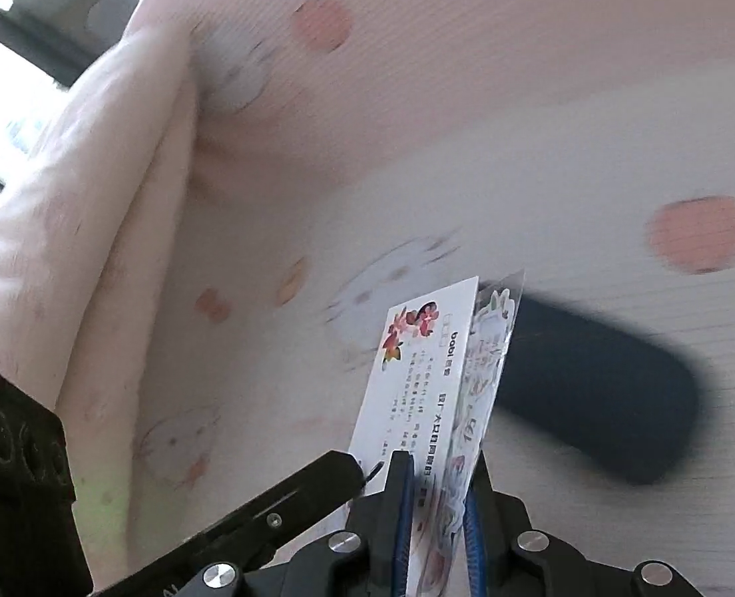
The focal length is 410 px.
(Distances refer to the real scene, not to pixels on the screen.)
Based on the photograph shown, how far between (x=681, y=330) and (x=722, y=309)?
0.083ft

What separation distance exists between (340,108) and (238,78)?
0.495 ft

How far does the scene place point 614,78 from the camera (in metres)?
0.26

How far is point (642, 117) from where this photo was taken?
22.9 centimetres

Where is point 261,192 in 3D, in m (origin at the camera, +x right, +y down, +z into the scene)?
(-0.155, -0.153, 0.561)

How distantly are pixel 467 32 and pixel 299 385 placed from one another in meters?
0.34

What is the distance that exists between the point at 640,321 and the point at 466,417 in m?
0.13

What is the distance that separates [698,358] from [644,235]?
0.270ft

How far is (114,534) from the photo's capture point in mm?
323

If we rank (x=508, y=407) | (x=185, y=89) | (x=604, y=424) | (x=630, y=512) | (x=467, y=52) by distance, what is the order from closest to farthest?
(x=630, y=512)
(x=604, y=424)
(x=508, y=407)
(x=467, y=52)
(x=185, y=89)

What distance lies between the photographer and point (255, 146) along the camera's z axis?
52.1 centimetres

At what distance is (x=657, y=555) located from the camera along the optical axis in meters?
0.11

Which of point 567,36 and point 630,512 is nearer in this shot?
point 630,512

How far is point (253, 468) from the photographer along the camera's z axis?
0.34 m

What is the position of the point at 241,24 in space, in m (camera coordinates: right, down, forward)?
(-0.157, -0.317, 0.377)

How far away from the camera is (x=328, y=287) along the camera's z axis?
39.5 centimetres

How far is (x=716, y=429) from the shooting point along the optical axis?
0.12 metres

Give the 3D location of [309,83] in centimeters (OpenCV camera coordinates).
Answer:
(-7.2, -24.2, 41.1)

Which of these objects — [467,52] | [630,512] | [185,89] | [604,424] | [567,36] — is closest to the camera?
[630,512]

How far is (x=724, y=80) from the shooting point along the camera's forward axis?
186mm

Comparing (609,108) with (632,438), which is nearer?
(632,438)

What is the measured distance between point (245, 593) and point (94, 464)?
0.38m
